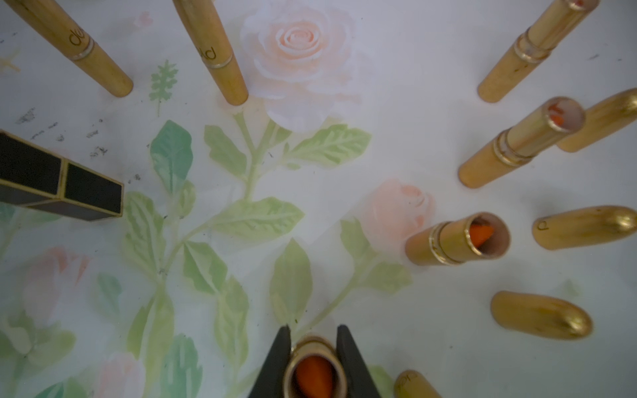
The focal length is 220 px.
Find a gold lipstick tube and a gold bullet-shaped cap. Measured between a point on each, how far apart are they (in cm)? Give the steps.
Gold lipstick tube: at (556, 119), depth ≈ 9.3 cm
Gold bullet-shaped cap: at (547, 317), depth ≈ 10.1 cm
Offset in the image plane ≈ 8.1 cm
Depth offset = 10.1 − 9.3 = 0.8 cm
Total distance = √(offset in the image plane² + depth offset²) = √(8.1² + 0.8²) = 8.1 cm
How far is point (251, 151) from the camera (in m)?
0.158
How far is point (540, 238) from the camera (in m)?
0.134
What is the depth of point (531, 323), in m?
0.108
